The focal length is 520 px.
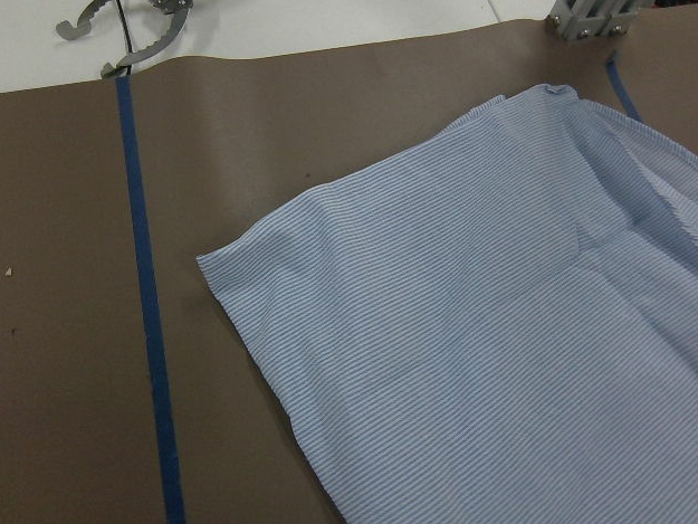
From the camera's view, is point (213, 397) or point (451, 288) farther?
point (451, 288)

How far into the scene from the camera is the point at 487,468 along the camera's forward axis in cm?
30.5

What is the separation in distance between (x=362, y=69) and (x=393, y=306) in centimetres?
20.4

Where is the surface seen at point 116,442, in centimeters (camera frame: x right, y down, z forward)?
(-13.2, 10.3, 29.3)

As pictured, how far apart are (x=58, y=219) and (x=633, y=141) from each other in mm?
434

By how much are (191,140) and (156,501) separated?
24.1cm

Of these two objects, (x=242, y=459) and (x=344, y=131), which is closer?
(x=242, y=459)

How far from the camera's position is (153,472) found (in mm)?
289

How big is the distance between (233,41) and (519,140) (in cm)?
33.2

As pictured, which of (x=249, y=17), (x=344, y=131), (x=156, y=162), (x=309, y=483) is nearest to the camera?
(x=309, y=483)

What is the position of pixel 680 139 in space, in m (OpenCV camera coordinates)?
(0.272, -0.101, 0.426)

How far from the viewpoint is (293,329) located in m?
0.33

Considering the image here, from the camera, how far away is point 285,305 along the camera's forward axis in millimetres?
335

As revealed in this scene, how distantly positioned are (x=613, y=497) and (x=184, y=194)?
0.33 m

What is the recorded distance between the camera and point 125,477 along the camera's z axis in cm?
28.6

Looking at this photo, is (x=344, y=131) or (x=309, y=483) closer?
(x=309, y=483)

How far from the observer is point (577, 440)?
1.028 ft

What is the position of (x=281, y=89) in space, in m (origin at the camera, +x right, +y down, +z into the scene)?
(-0.053, -0.135, 0.408)

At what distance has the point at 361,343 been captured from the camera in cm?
32.9

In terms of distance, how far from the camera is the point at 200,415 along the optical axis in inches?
11.95

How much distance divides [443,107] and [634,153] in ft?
0.51

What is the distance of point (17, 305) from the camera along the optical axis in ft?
1.05

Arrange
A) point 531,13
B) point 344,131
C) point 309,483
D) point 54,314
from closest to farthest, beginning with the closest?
point 309,483, point 54,314, point 344,131, point 531,13
